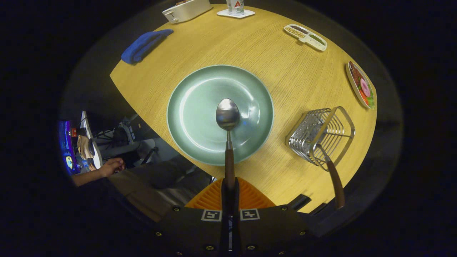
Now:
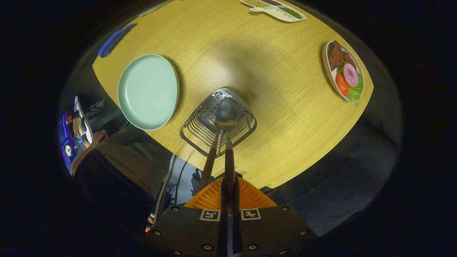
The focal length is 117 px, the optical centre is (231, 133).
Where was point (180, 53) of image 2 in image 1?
[257, 75]
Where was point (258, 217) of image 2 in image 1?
on the gripper
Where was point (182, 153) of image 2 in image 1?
hidden
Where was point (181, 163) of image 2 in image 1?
hidden
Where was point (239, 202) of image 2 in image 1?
on the gripper
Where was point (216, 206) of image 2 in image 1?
on the gripper
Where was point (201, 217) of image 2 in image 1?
on the gripper
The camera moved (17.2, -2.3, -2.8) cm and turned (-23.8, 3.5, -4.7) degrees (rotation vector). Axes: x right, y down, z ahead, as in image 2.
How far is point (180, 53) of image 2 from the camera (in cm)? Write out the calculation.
Same point in image 1: (257, 75)
Lens distortion: too large to triangulate
Depth by eye ≈ 17.9 cm
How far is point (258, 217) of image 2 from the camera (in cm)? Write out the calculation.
Same point in image 1: it moves with the camera, so can't triangulate
Depth by eye ≈ 5.7 cm
